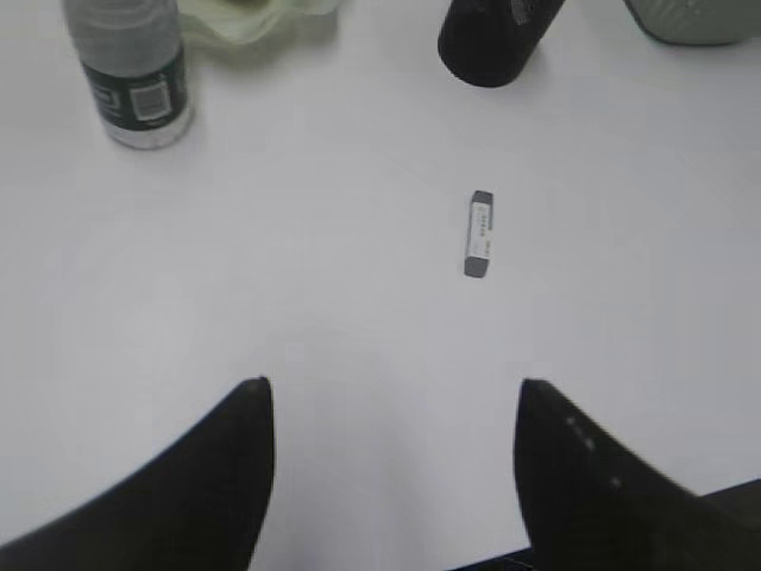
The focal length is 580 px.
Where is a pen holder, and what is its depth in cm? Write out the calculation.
Pixel: (495, 42)
Opposite edges: (438, 44), (538, 44)
Size in the image = 538 - 438 = 100 px
Physical size ~ 8.0 cm
Distance from the camera = focal length * physical size / size in the image = 580 * 8.0 / 100 = 46.4 cm
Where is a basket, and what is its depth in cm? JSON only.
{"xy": [696, 19], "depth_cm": 51.2}
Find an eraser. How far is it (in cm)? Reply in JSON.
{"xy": [479, 233], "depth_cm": 42.2}
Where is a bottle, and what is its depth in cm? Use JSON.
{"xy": [131, 64], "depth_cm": 32.4}
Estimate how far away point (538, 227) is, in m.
0.445
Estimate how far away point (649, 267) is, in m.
0.452
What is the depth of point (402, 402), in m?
0.372
